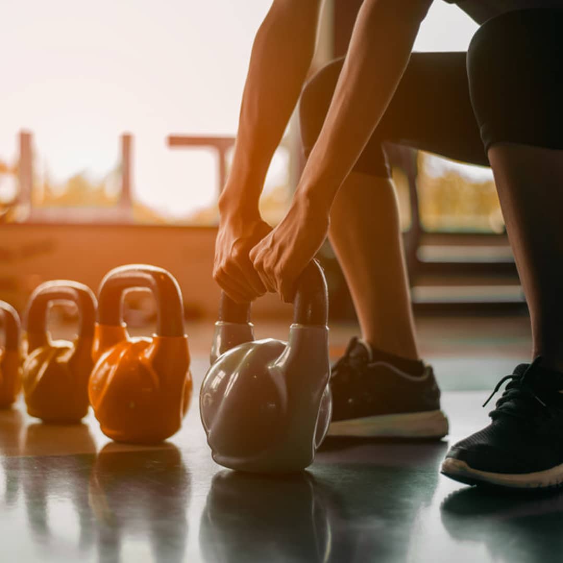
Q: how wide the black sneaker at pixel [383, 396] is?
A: ~0.1 metres
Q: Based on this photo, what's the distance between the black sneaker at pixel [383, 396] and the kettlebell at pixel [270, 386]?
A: ~0.3 metres
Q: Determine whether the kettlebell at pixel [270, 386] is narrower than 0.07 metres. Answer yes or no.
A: no
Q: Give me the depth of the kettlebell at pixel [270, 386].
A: ~1.4 metres
